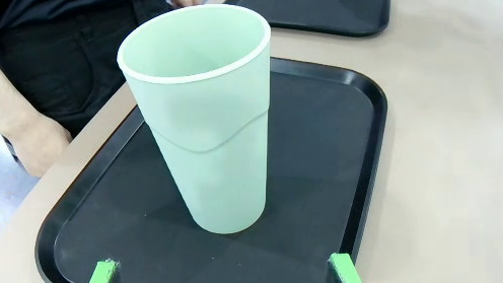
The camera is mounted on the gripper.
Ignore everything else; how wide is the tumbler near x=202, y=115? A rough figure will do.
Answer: 7 centimeters.
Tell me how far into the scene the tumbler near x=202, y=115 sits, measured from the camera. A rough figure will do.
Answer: 19 centimeters.
